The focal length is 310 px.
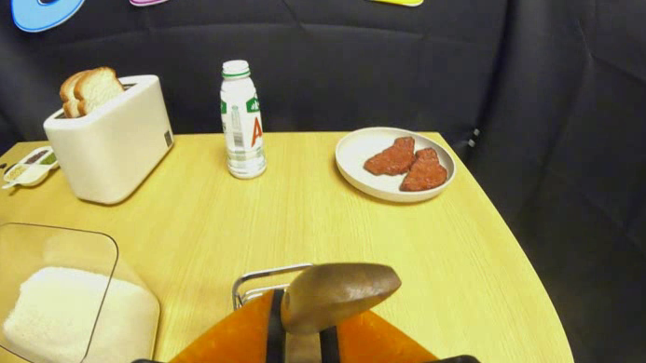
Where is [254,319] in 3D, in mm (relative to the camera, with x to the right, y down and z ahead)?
(-27, 66, 110)

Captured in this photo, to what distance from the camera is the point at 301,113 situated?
73.2cm

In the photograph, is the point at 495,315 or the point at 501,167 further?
the point at 501,167

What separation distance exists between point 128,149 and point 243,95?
21.4 cm

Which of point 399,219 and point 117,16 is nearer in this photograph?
point 399,219

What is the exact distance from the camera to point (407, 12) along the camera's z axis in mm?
593

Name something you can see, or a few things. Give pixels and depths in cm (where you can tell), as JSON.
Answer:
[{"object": "worktop", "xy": [447, 284], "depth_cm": 31.4}, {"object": "toaster", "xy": [113, 141], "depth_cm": 36.0}, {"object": "chopstick holder", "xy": [256, 281], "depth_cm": 31.6}, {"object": "wooden spoon", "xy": [335, 292]}]

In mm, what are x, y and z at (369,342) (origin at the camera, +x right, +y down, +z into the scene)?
(19, 69, 97)

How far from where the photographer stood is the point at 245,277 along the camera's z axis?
0.311 meters

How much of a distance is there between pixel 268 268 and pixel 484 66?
0.808m

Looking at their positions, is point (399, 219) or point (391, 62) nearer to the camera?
point (399, 219)

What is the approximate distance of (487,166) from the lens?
822 millimetres

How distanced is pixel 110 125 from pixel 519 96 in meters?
0.928

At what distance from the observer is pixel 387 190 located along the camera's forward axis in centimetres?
43.1

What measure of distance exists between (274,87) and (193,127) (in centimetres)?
24.3

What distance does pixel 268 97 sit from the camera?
689 mm

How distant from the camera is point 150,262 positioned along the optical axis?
0.322 metres

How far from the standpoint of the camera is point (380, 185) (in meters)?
0.468
